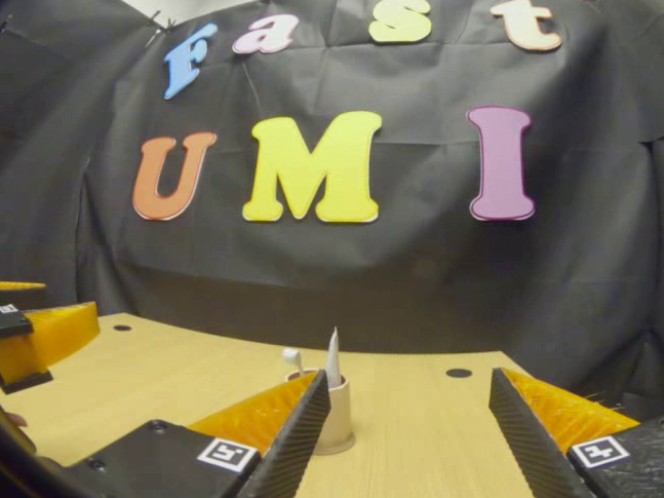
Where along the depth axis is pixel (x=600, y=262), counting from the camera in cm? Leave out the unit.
56.4
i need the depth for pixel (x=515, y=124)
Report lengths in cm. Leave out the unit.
61.9
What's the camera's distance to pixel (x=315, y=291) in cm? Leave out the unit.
78.4
